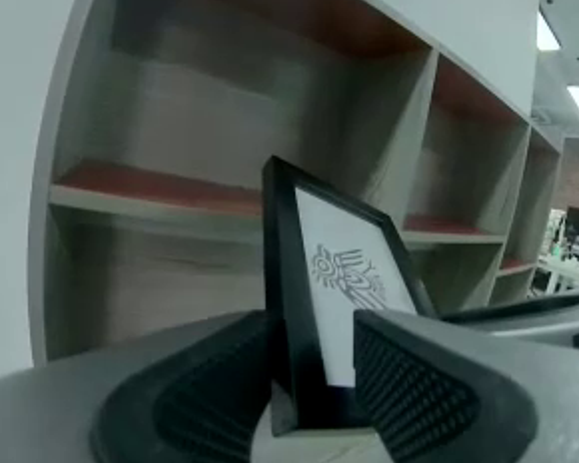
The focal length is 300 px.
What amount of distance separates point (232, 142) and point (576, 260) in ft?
9.184

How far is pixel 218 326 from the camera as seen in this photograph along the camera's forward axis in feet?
0.316

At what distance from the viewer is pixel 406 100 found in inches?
11.46

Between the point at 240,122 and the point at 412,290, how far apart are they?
256 millimetres

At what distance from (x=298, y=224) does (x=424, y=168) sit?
429 mm

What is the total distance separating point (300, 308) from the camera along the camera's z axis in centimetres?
12.2

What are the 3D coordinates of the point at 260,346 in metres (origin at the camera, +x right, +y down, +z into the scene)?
(-0.010, 0.039, 0.102)

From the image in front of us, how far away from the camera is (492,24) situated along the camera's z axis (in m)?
0.481

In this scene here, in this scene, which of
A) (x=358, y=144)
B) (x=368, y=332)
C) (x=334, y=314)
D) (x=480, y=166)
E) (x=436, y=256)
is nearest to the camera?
(x=368, y=332)

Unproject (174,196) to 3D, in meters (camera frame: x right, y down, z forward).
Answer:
(-0.089, -0.025, 0.226)

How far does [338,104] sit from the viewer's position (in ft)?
1.221

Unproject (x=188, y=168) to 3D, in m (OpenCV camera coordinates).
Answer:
(-0.110, -0.065, 0.313)

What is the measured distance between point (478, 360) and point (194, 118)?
0.314 meters

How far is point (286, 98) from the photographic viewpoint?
13.22 inches

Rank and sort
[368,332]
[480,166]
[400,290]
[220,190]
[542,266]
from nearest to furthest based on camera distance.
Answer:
[368,332]
[400,290]
[220,190]
[480,166]
[542,266]

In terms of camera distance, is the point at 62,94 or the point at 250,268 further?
the point at 250,268

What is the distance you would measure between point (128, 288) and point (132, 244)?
0.175ft

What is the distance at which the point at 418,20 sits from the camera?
0.386 m

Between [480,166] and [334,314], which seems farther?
[480,166]

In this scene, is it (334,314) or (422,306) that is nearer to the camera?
(334,314)

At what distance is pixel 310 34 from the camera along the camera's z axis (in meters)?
0.306

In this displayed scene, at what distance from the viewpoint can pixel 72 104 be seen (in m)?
0.167

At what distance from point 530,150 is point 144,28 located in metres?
0.810
